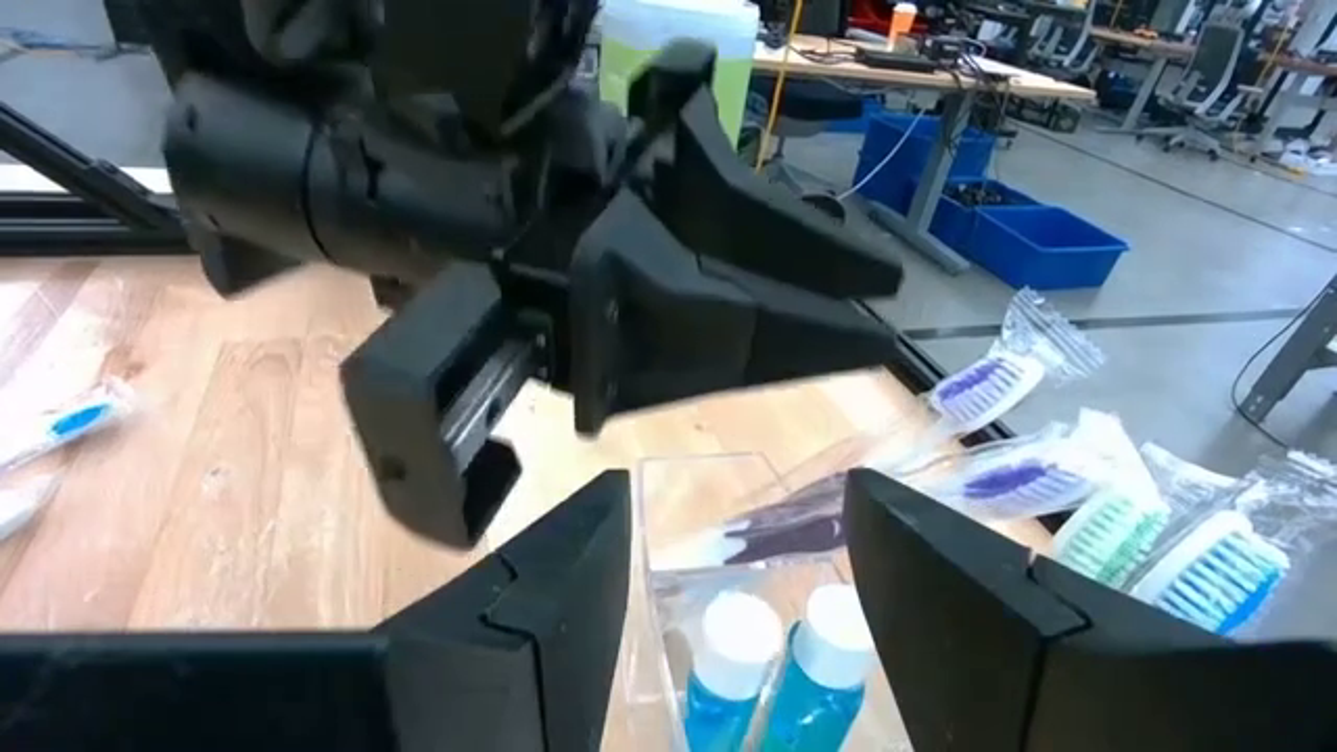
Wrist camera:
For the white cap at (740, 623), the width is 20mm.
